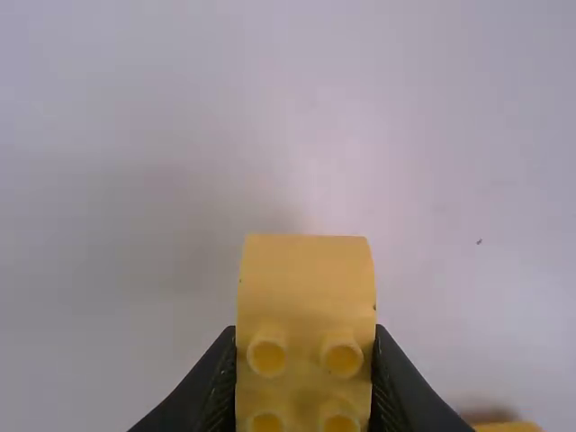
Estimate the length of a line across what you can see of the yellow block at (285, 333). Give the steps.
Real size ≈ 3.3 cm
Edges: (237, 333), (373, 333)
Apparent size = 373 - 237 = 136 px
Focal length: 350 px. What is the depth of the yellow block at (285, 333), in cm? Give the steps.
Distance from the camera = focal length * real size / apparent size = 350 * 3.3 / 136 = 8.5 cm
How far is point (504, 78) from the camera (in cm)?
15.1
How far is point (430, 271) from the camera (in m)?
0.155
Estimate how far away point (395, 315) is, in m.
0.154
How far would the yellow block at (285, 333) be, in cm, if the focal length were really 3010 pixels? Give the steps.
Distance from the camera = focal length * real size / apparent size = 3010 * 3.3 / 136 = 73.0 cm
